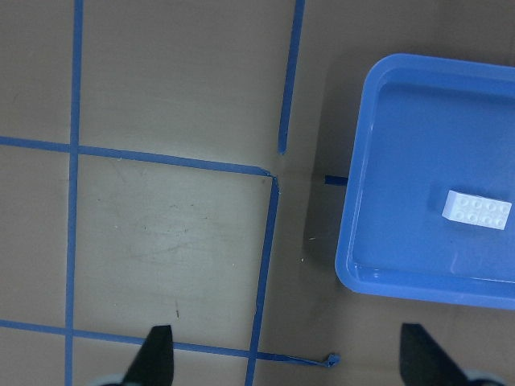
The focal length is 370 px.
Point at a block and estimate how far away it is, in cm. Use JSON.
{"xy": [471, 209], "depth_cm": 42.1}
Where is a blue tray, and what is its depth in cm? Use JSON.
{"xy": [435, 133], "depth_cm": 42.5}
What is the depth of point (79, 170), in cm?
44.5
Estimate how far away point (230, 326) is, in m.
0.48
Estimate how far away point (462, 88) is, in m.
0.41
